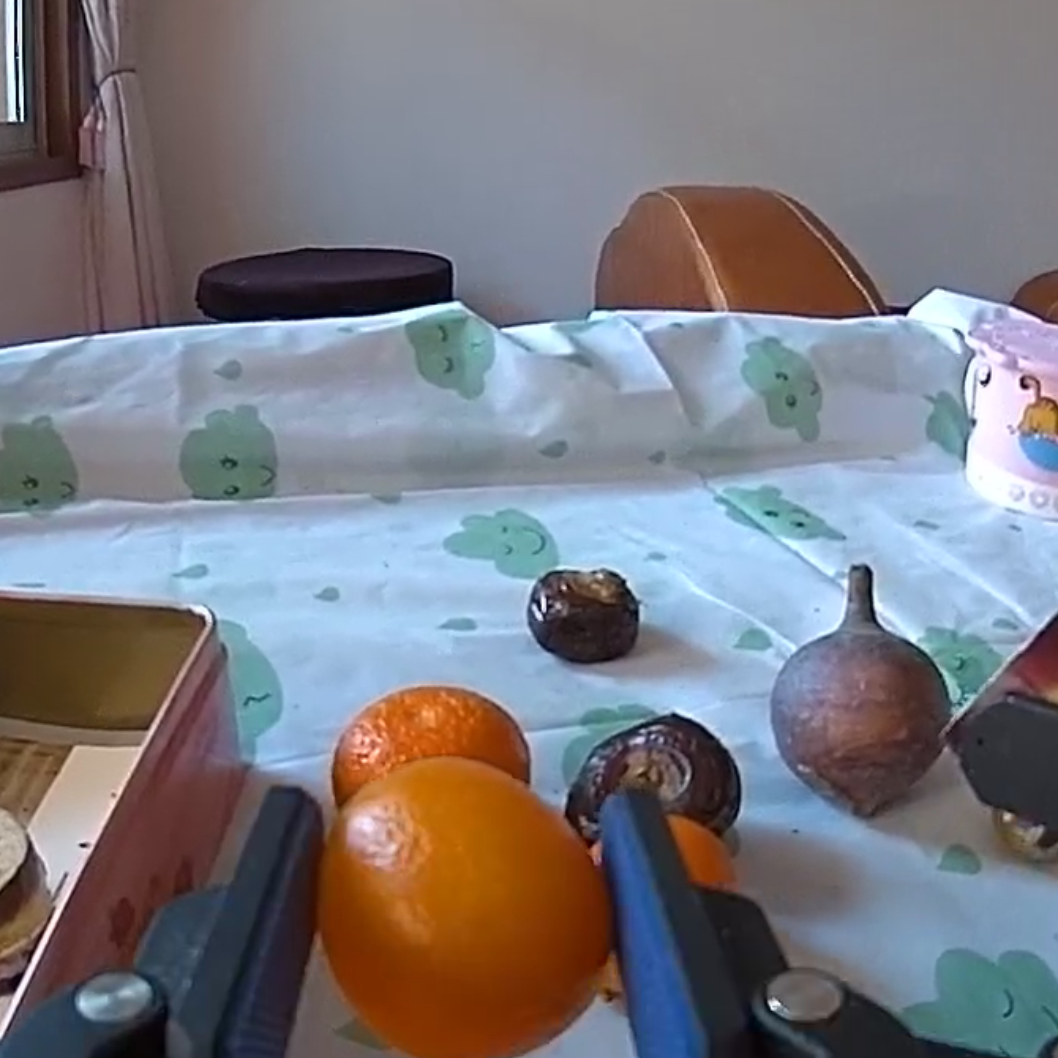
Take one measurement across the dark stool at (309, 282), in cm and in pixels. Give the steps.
Physical span ≈ 57.3 cm
Edge pixels: (195, 288), (452, 275)
Span in pixels = sqrt((452 - 195)^2 + (288 - 275)^2) = 257 px
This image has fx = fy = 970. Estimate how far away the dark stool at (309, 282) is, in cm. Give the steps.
Depth = focal length * physical span / span in pixels = 970 * 57.3 / 257 = 216.3 cm
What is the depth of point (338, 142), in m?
2.359
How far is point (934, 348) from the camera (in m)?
0.528
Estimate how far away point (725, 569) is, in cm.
35.9
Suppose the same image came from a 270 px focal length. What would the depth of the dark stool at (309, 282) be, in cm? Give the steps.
Depth = focal length * physical span / span in pixels = 270 * 57.3 / 257 = 60.2 cm
